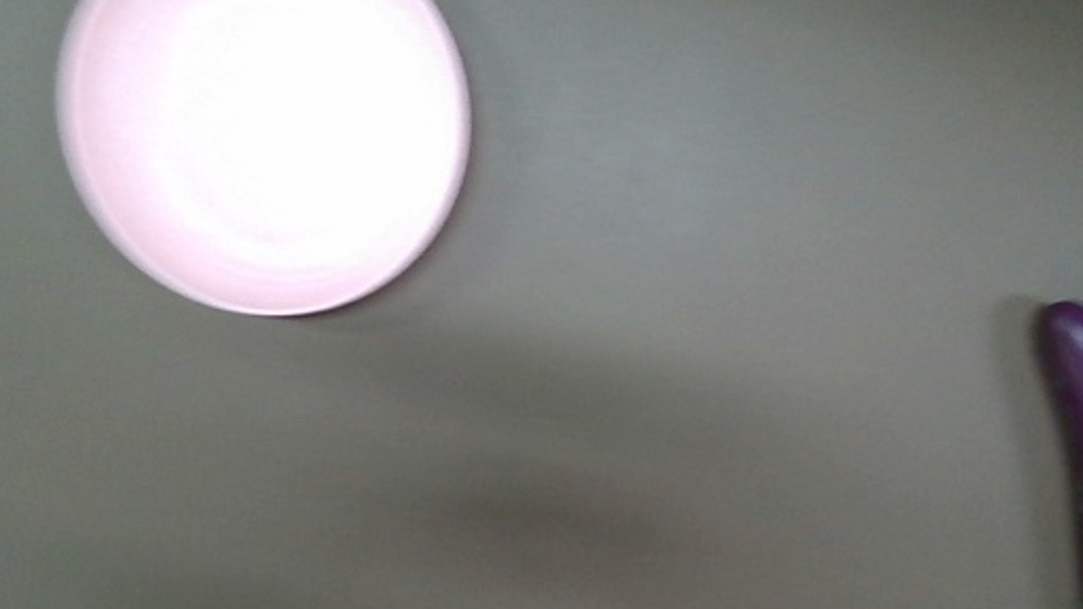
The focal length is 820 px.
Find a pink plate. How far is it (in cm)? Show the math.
Location: (267, 113)
Edges: (58, 109), (468, 109)
Size in pixels = 468 - 58 = 410 px
Physical size ≈ 20.3 cm
Depth = focal length * physical size / size in pixels = 820 * 20.3 / 410 = 40.6 cm
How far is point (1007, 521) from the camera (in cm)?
46.9
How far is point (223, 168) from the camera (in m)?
0.427
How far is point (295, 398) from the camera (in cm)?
45.0
